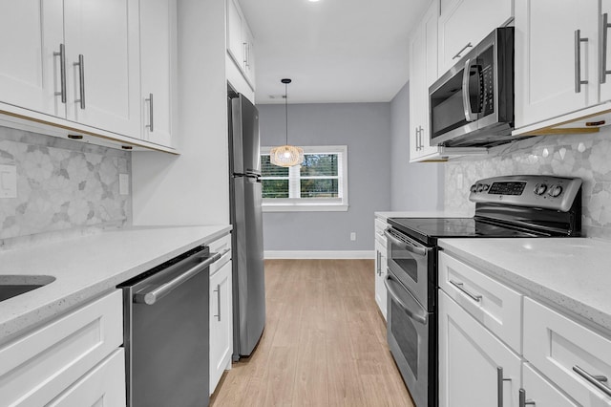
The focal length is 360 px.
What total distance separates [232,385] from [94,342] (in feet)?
4.43

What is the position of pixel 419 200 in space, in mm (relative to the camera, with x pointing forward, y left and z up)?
(4195, -1342, 39)

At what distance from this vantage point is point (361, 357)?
7.64ft

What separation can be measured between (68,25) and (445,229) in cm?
172

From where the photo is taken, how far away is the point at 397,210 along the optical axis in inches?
204

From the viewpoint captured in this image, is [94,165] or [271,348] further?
[271,348]

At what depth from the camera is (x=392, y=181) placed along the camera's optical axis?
548 cm

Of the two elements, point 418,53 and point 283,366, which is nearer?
point 283,366

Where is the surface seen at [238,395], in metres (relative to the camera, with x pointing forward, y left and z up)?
(1.91, 0.36, -1.03)

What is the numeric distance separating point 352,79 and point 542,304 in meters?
4.02

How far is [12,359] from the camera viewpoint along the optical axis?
0.61 meters

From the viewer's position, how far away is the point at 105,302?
88 cm

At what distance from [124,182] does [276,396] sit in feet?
4.84

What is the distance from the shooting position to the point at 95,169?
1820 mm

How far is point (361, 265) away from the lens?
523 centimetres

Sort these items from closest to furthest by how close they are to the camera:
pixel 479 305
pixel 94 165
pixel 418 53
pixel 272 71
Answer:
pixel 479 305
pixel 94 165
pixel 418 53
pixel 272 71

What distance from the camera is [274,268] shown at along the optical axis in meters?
4.97

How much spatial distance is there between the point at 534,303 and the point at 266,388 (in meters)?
1.58

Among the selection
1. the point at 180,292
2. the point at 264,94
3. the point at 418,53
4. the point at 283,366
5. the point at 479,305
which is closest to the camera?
the point at 479,305

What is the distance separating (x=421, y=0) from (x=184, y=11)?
1.64 metres

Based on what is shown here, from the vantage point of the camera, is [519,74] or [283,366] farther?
[283,366]

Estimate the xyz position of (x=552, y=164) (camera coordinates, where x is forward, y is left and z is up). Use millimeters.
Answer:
(1693, -1171, 184)

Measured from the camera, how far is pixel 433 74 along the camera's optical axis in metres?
2.43
